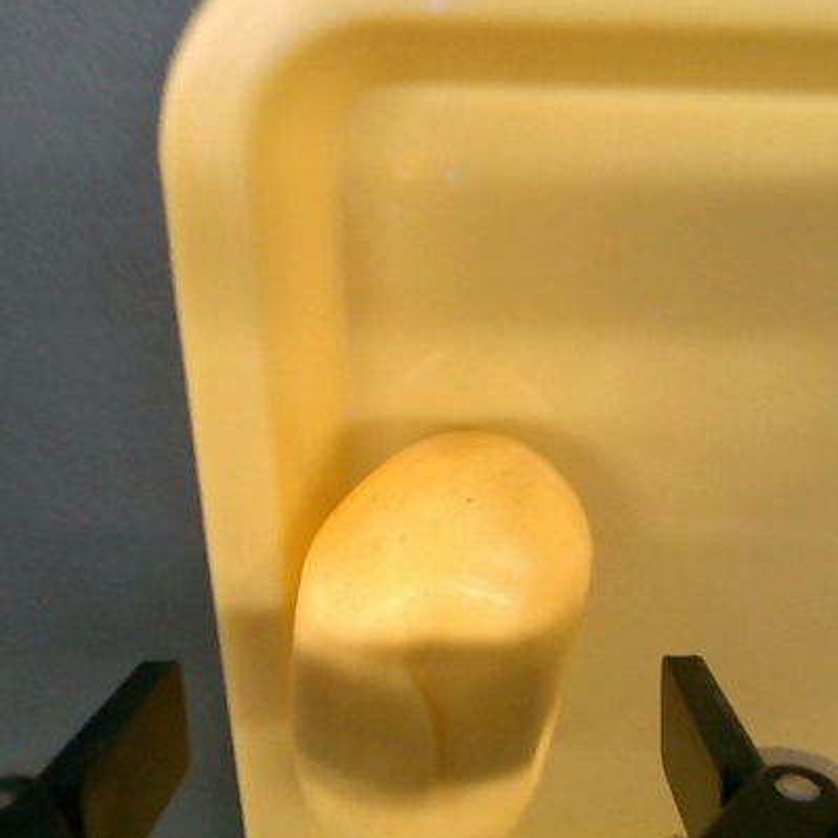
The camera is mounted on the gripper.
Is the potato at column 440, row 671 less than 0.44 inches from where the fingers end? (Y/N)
N
